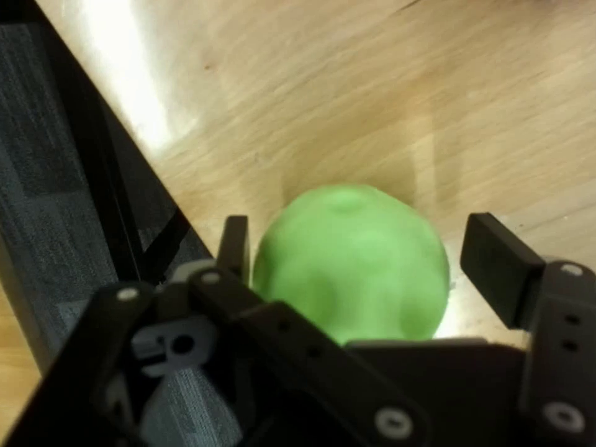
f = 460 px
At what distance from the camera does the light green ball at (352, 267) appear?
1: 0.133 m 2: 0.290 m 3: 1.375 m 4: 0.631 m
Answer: 1
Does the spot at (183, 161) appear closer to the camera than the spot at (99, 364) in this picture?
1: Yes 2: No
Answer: 2
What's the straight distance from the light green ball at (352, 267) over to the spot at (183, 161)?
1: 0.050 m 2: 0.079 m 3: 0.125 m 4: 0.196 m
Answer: 2
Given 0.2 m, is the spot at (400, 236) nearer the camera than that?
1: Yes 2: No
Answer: 1
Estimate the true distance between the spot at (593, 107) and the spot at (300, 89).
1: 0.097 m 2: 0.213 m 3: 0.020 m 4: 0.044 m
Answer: 1
